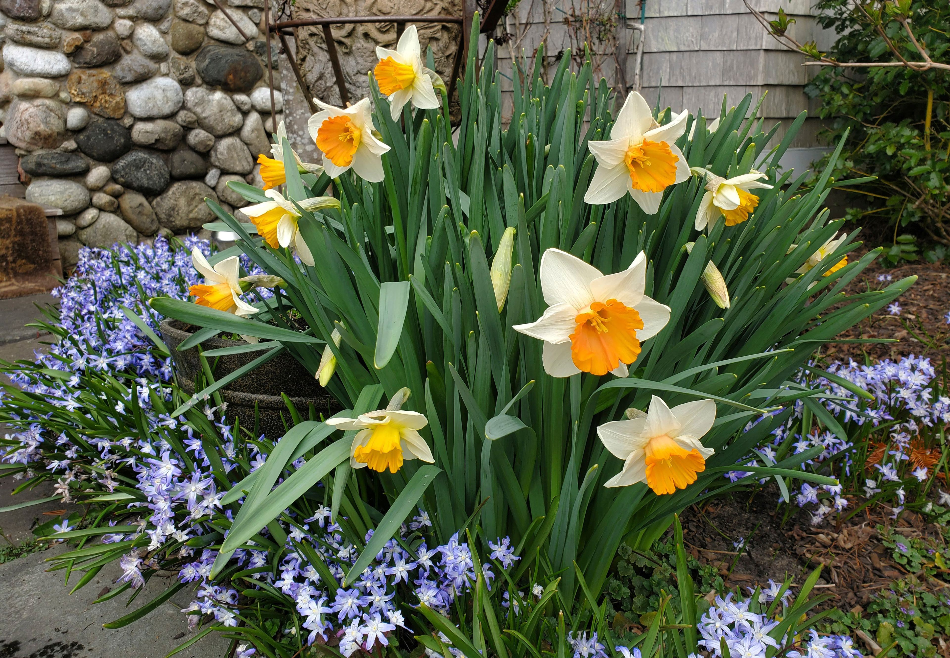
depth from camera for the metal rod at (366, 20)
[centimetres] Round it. 85 centimetres
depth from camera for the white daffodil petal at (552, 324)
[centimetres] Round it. 45 centimetres
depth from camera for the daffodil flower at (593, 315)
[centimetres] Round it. 45 centimetres
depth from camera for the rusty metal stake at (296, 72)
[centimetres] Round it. 100 centimetres
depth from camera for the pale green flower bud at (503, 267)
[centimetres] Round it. 52 centimetres
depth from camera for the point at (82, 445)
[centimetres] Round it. 78 centimetres
